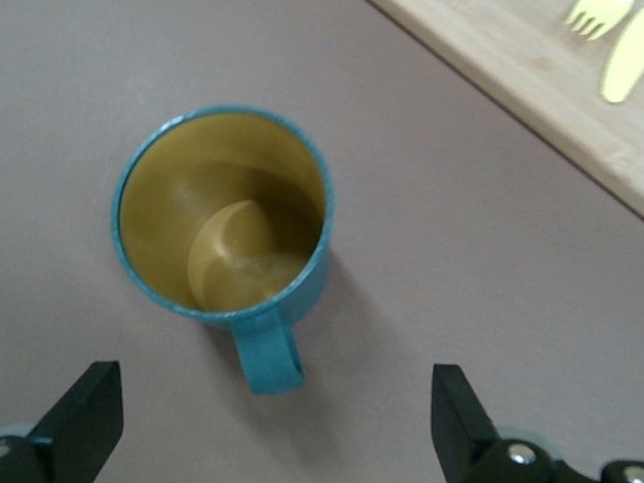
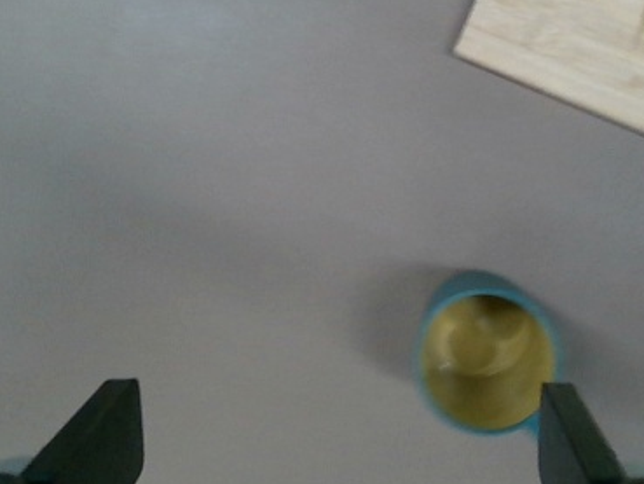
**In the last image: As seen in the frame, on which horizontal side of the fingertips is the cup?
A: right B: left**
A

